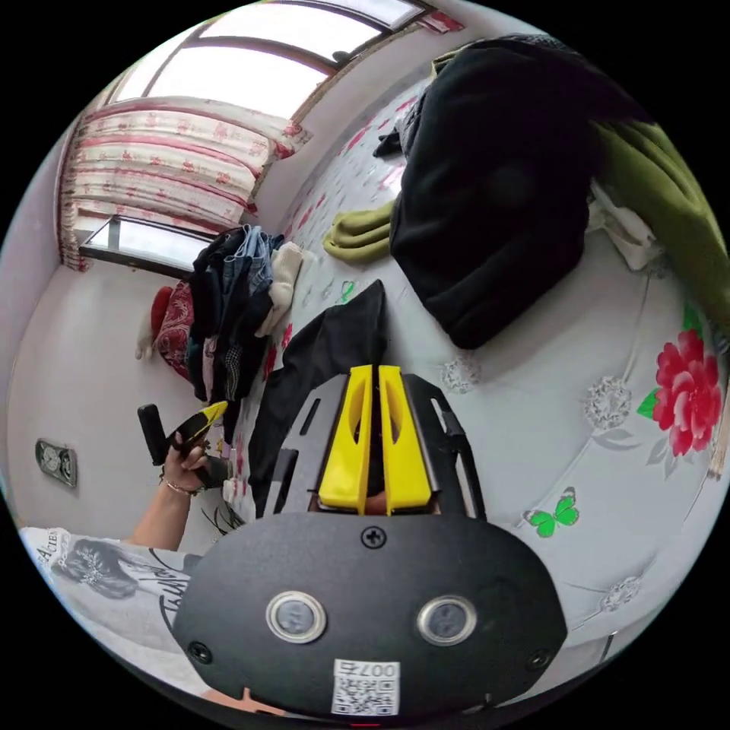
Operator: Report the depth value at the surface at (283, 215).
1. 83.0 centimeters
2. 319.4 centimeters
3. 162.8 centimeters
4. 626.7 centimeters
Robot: 3
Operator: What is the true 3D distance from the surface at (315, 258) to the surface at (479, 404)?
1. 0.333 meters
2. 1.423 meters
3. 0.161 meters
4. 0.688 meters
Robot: 4
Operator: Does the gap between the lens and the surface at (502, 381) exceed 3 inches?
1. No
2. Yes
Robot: 2
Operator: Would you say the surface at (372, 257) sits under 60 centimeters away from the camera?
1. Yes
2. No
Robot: 1
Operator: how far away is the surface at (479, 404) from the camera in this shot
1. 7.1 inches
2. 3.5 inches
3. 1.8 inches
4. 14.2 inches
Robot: 1
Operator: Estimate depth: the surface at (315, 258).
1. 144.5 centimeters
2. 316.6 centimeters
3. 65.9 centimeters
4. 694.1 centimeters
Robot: 3
